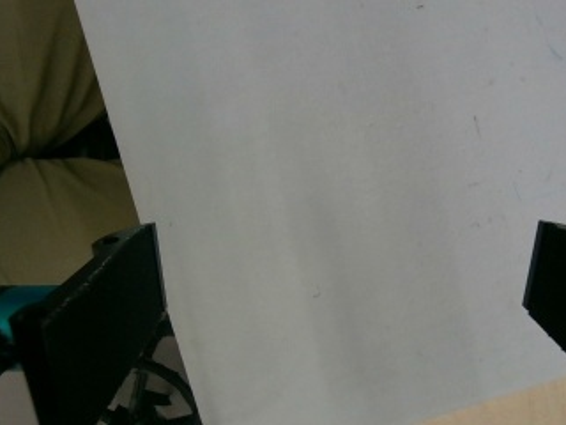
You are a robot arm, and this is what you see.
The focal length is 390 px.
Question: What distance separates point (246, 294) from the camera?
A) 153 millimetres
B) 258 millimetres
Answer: B

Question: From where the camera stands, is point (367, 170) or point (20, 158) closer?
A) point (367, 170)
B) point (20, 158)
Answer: A

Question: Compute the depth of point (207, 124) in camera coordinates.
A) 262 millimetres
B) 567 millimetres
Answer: A

